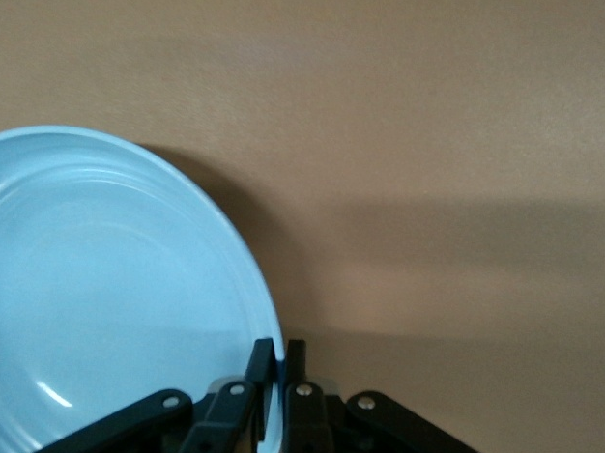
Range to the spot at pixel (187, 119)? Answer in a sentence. Its depth is about 17.0 cm.
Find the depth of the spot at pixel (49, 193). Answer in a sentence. It's 16.4 cm away.
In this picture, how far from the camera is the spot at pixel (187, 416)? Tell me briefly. Estimated at 10.9 cm.
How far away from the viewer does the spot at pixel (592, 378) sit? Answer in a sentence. It's 17.1 cm away.
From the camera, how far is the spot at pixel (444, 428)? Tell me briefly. Roughly 18.1 cm.
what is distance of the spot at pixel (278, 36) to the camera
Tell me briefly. Estimated at 16.1 cm.
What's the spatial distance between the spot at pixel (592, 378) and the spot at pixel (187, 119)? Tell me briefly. approx 22.2 cm
